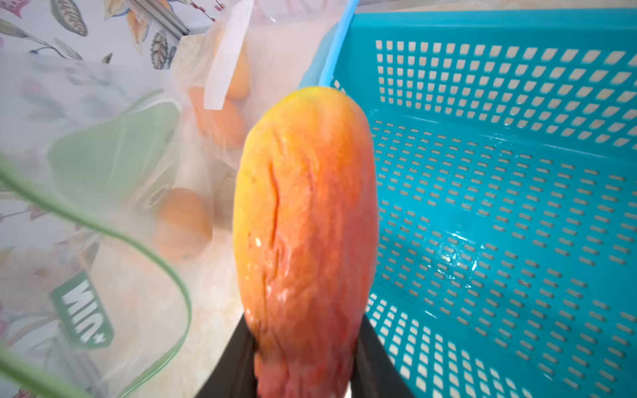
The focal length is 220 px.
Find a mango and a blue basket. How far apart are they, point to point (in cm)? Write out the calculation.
Mango: at (306, 201), depth ≈ 6.4 cm
Blue basket: at (496, 98), depth ≈ 19.8 cm
Offset in the image plane ≈ 18.5 cm
Depth offset = 19.8 - 6.4 = 13.4 cm
Distance = √(offset in the image plane² + depth offset²) = √(18.5² + 13.4²) = 22.8 cm
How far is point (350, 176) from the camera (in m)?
0.07
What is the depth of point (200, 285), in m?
0.36
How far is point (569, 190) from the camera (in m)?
0.19
